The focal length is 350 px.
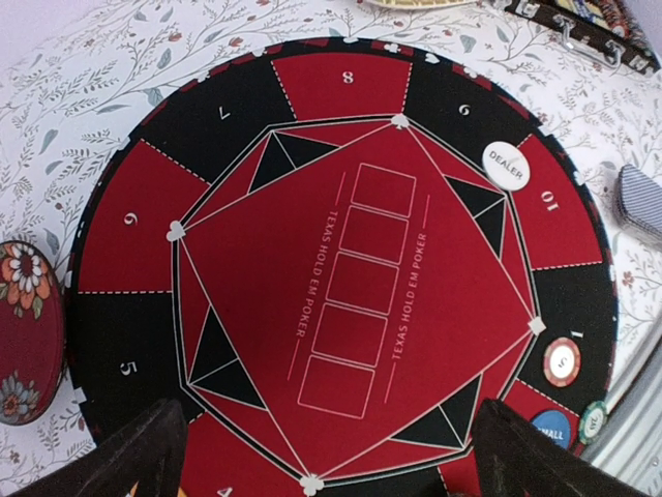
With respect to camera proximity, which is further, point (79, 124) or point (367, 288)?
point (79, 124)

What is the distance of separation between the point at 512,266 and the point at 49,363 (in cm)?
37.8

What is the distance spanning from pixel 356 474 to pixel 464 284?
15.7cm

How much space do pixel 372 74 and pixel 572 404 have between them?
0.338 metres

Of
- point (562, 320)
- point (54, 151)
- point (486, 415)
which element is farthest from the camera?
point (54, 151)

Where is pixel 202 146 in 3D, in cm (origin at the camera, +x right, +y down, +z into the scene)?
(-10.4, -8.0, 27.0)

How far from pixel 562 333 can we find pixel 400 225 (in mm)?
163

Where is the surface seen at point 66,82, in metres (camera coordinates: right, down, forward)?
(-0.296, -0.182, 0.294)

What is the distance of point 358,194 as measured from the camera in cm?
26.3

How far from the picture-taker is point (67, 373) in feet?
0.706

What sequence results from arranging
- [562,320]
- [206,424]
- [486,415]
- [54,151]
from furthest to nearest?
[54,151] → [562,320] → [206,424] → [486,415]

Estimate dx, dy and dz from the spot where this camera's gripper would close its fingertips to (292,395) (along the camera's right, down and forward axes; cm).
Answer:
(-2.4, 4.9, 12.8)

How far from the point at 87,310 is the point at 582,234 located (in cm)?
42.5

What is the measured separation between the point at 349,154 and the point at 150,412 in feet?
0.766

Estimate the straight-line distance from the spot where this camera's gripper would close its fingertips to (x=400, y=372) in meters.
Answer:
0.148

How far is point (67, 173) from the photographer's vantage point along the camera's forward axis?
26.3 cm

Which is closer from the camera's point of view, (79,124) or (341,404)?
(341,404)

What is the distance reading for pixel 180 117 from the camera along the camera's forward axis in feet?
0.913

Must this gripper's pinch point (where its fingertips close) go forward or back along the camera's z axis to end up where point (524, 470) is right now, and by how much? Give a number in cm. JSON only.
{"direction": "back", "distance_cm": 3.1}

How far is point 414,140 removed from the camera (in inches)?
10.98

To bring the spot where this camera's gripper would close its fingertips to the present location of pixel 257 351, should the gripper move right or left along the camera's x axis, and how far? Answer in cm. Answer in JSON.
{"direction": "left", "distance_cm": 4.9}

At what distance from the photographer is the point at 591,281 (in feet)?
0.823

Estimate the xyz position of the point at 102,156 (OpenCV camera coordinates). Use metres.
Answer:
(-0.203, -0.078, 0.268)

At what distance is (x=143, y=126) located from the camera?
0.275 meters

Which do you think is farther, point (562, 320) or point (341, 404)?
point (562, 320)

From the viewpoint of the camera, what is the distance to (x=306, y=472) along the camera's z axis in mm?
206

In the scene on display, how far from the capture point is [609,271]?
10.00 inches
